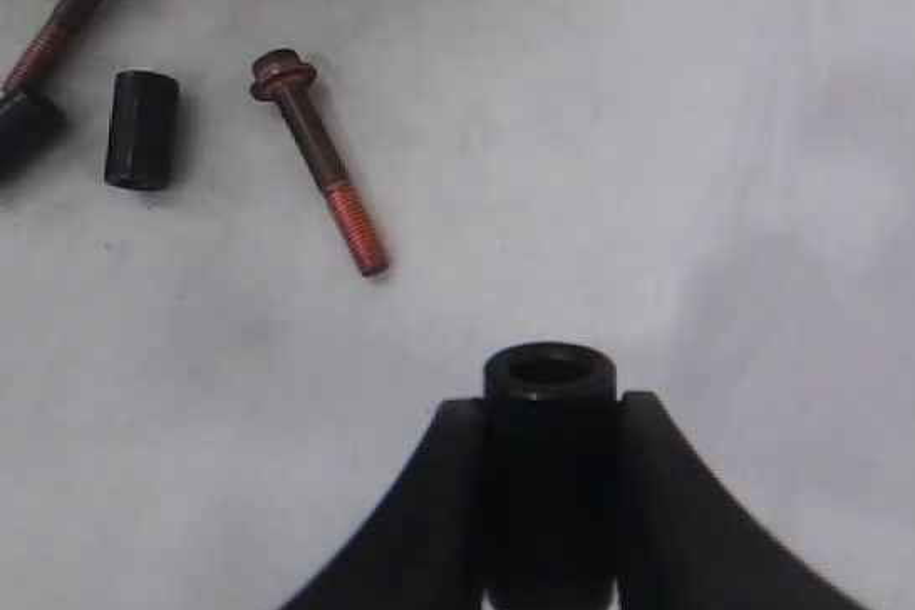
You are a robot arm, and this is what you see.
**The loose sleeve at (143, 128) length? Roughly is fine.**
0.04 m.

